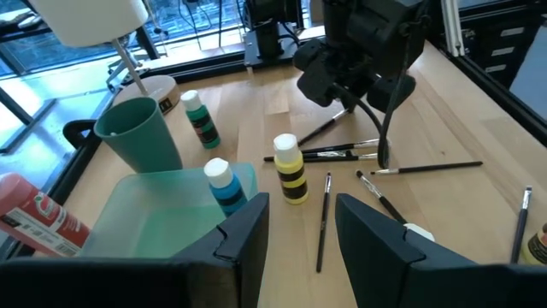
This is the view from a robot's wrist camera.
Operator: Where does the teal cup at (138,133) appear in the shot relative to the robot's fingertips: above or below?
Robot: Above.
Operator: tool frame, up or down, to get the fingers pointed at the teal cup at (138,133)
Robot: Down.
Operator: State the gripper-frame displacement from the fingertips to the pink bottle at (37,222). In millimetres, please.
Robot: Left by 273 mm, down by 114 mm and forward by 160 mm.
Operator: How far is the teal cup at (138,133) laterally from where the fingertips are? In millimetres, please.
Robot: Left by 184 mm.
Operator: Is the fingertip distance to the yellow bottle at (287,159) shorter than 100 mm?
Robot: No.
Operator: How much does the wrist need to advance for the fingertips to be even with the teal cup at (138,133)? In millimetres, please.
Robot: 237 mm.
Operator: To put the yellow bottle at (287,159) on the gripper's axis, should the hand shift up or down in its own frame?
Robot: Down.
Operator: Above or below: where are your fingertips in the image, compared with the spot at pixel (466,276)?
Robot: Above.
